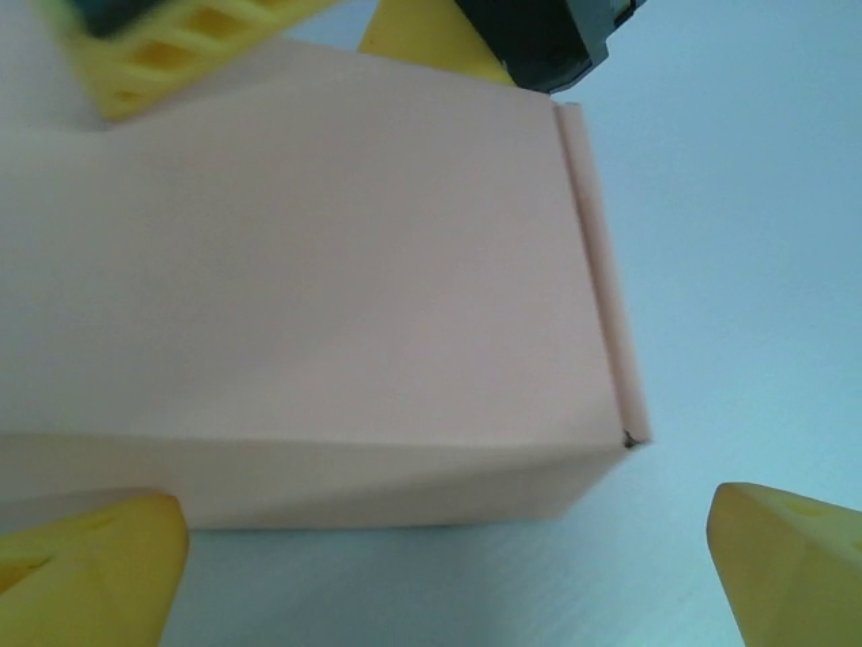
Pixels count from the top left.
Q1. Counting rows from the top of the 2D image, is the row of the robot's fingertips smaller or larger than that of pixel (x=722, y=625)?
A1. smaller

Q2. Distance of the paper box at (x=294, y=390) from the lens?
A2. 8.6 cm

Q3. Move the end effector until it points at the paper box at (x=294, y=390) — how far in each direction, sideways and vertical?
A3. 2.4 cm to the left, 2.4 cm up

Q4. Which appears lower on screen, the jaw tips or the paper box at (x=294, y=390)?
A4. the jaw tips

